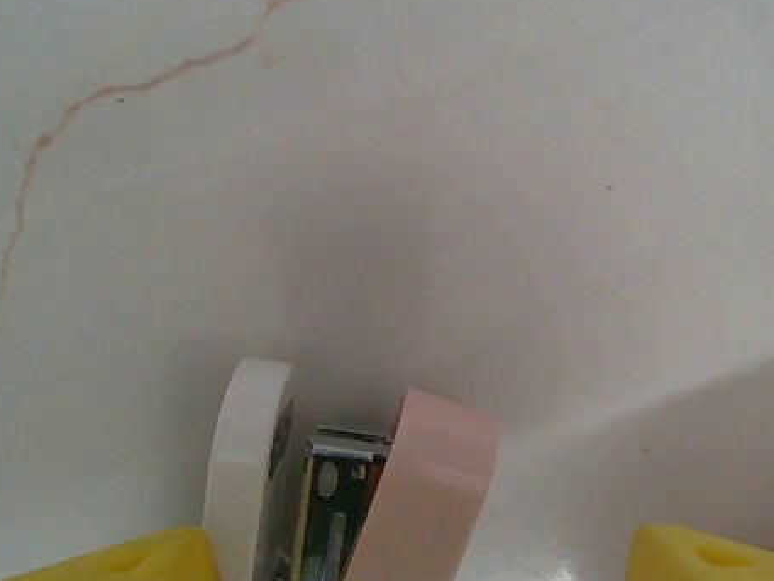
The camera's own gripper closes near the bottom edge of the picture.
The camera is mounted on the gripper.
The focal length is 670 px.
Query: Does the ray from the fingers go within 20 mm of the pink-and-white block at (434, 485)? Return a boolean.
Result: True
